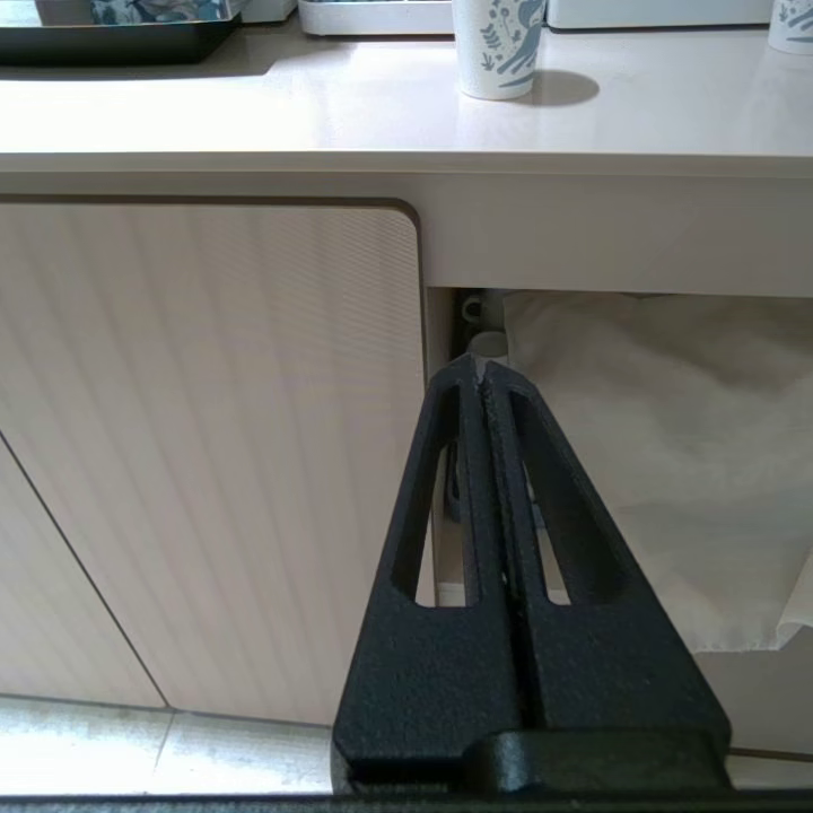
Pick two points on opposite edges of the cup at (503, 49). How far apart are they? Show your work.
True span ≈ 5.5 cm
Opposite edges: (456, 49), (536, 49)
Apparent span = 536 − 456 = 80 px
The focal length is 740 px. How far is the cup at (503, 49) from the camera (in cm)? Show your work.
Depth = focal length × true span / apparent span = 740 × 5.5 / 80 = 50.9 cm
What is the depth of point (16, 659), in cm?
103.4
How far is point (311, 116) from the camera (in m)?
0.517
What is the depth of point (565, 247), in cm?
51.0
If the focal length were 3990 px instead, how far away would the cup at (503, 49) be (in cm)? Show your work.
Depth = focal length × true span / apparent span = 3990 × 5.5 / 80 = 274.3 cm
